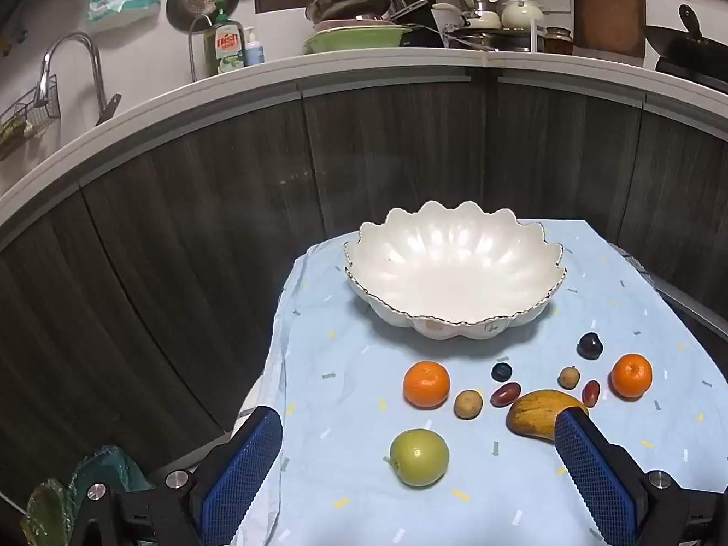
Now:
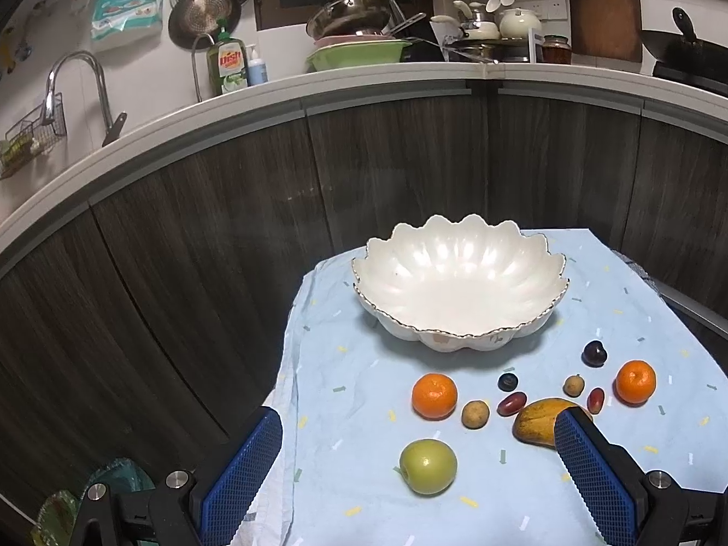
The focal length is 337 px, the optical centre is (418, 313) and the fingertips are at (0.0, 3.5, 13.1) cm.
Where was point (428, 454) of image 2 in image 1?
[419, 444]
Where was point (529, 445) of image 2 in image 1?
[523, 437]
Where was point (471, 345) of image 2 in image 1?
[465, 333]
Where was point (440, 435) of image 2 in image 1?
[431, 425]
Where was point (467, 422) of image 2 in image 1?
[459, 412]
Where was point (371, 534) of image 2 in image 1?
[360, 527]
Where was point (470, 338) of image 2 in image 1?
[464, 326]
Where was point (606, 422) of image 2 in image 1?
[601, 415]
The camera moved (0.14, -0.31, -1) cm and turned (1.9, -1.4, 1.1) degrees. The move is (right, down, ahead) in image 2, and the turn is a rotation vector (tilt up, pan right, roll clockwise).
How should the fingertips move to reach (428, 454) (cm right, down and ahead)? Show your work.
In image 1: (419, 444)
Lens distortion: small
Without the rotation = (419, 444) rotated by (-1.9, 1.4, -1.1) degrees = (430, 457)
Disparity in y = 457 - 454 = 3 px, too small to triangulate
Depth ≈ 25.0 cm
Right of the camera ≈ 0.8 cm
Down from the camera ≈ 11.1 cm
From the fingertips = (right, down, depth) - fingertips = (0.8, 11.1, 25.0) - (0.0, 3.5, 13.1) = (0.8, 7.6, 11.9) cm
Would closing now pinch that exact spot? no
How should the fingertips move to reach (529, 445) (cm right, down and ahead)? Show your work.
In image 1: (523, 437)
Lens distortion: too large to triangulate
Depth ≈ 28.9 cm
Right of the camera ≈ 10.5 cm
Down from the camera ≈ 12.5 cm
From the fingertips = (right, down, depth) - fingertips = (10.5, 12.5, 28.9) - (0.0, 3.5, 13.1) = (10.5, 9.0, 15.8) cm
Would closing now pinch that exact spot? no
